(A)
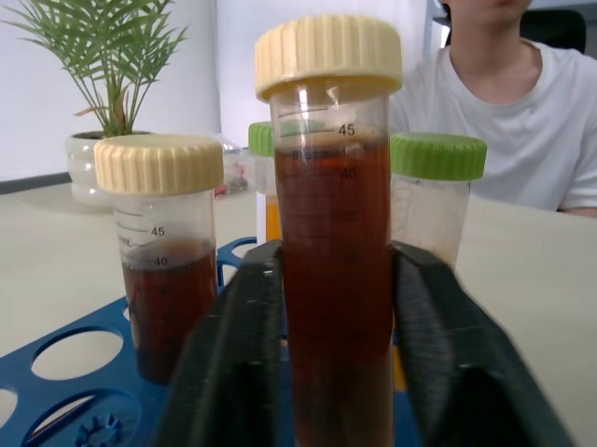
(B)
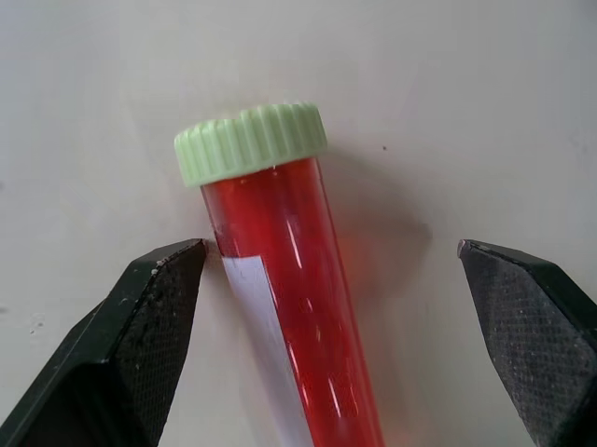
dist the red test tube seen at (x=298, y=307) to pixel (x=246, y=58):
7 centimetres
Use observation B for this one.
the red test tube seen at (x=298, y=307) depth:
9 centimetres
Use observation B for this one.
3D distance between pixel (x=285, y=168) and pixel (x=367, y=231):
4 centimetres
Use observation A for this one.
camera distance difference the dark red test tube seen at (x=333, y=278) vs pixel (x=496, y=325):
2 centimetres
